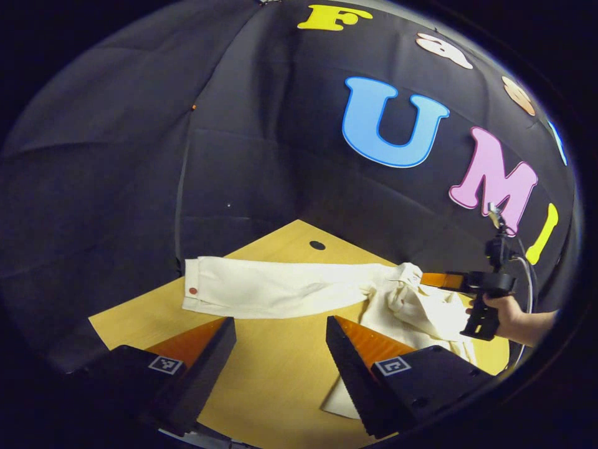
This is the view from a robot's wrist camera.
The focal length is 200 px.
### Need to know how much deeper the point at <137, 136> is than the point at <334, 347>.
10.3 inches

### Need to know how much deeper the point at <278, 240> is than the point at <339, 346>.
19.2 inches

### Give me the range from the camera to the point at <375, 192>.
23.6 inches

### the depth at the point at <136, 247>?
19.9 inches

